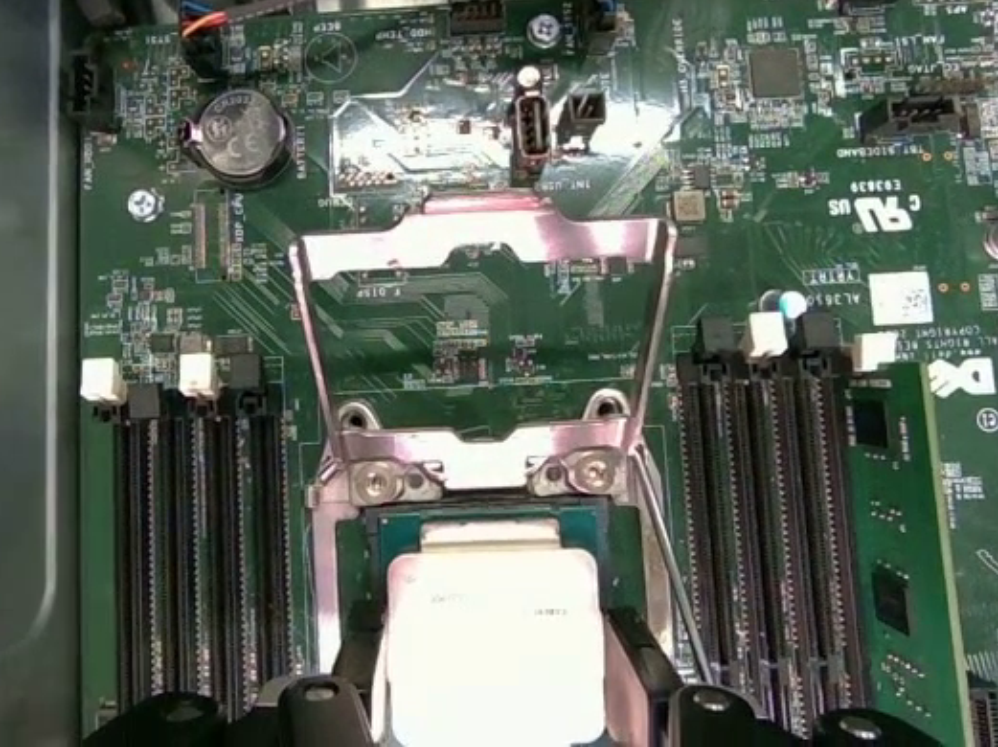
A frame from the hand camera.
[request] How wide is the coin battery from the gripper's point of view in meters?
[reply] ~0.021 meters.
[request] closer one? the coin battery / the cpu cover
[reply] The cpu cover.
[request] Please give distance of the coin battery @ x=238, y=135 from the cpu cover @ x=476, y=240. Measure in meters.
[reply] ~0.076 meters.
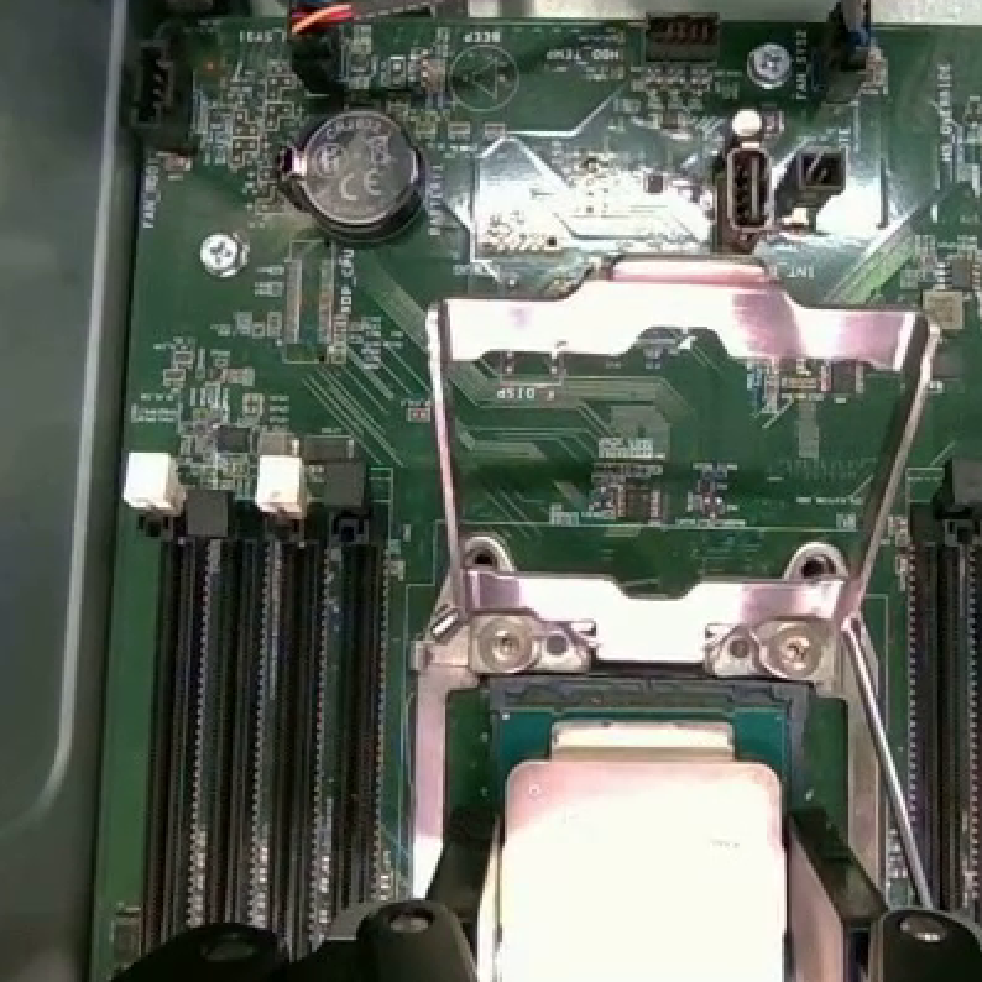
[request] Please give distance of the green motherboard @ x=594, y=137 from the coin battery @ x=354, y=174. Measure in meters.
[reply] ~0.042 meters.
